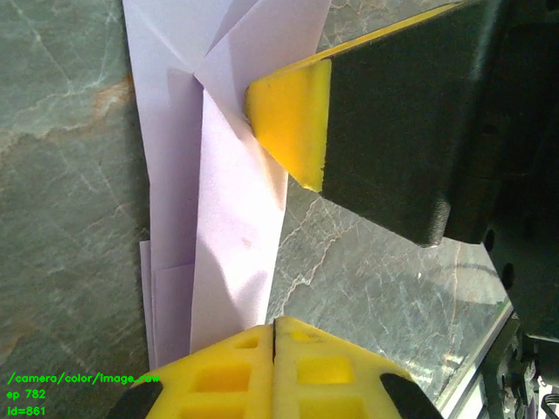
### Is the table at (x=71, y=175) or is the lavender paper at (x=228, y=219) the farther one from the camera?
The lavender paper

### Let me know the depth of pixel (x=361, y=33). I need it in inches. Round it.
6 inches

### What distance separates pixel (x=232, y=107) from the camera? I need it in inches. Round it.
4 inches

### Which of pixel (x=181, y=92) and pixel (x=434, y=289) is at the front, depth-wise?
Pixel (x=181, y=92)

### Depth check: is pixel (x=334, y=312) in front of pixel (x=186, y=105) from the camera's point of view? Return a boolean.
False

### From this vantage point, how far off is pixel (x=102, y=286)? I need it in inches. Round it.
3 inches

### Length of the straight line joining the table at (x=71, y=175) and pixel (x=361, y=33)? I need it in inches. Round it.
6 inches

